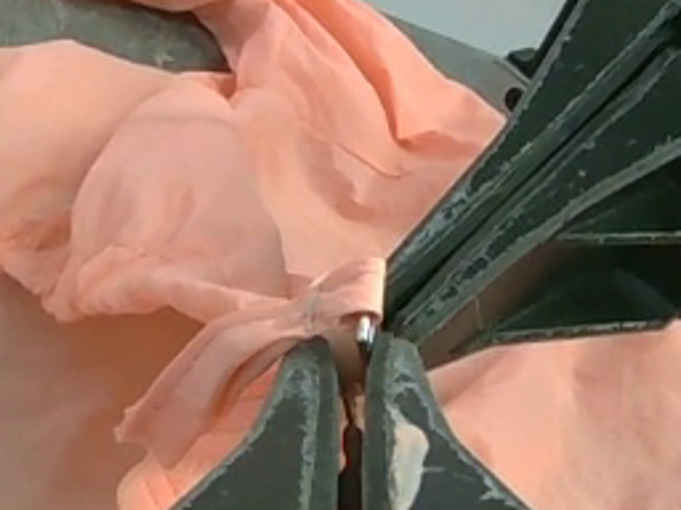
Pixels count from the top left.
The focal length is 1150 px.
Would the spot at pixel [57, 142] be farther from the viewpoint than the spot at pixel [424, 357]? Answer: Yes.
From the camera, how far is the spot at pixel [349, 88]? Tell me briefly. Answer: Maybe 51.3 cm.
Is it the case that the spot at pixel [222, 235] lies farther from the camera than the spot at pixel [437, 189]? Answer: No.
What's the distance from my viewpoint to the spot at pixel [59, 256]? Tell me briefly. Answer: Somewhere near 38.9 cm.
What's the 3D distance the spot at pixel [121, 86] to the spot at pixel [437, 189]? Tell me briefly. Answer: Somewhere around 13.6 cm.
